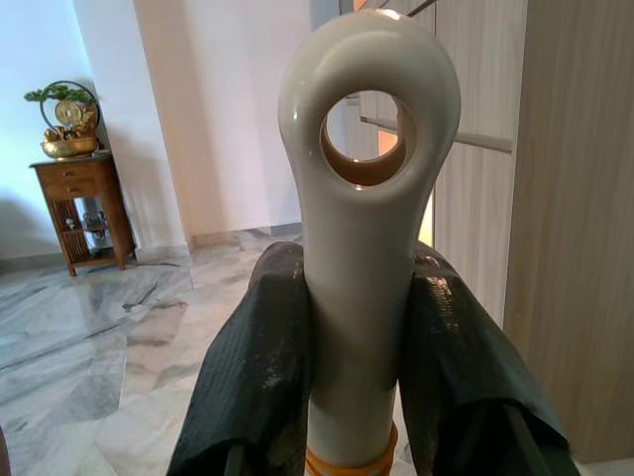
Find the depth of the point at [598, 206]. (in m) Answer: 0.734 m
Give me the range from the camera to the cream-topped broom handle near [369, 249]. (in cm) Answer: 6.5 cm
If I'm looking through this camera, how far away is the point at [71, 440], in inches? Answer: 43.5 in
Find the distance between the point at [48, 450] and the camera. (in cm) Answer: 107.7 cm
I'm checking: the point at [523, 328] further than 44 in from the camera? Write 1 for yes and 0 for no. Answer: 0
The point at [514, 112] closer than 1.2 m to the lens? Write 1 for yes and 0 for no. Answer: 1
